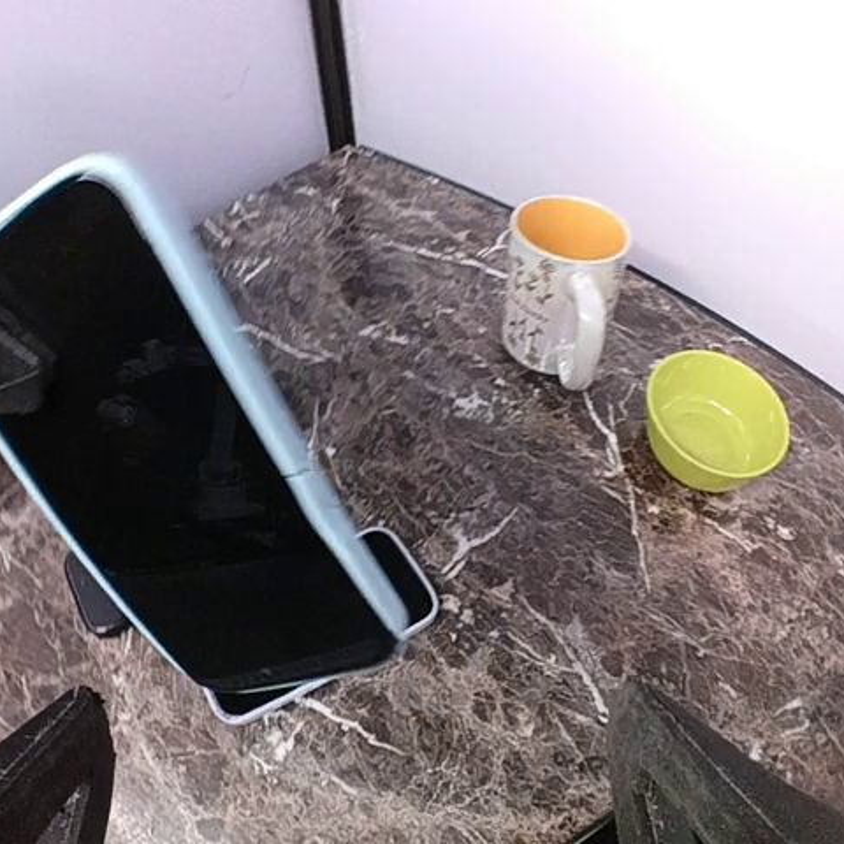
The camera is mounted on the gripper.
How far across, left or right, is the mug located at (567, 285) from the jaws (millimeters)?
right 138 mm
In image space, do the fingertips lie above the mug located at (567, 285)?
no
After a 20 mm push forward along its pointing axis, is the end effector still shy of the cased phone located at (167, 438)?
yes
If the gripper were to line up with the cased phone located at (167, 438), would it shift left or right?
left
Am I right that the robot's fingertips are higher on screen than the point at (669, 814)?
yes
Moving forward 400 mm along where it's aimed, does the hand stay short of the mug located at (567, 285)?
no
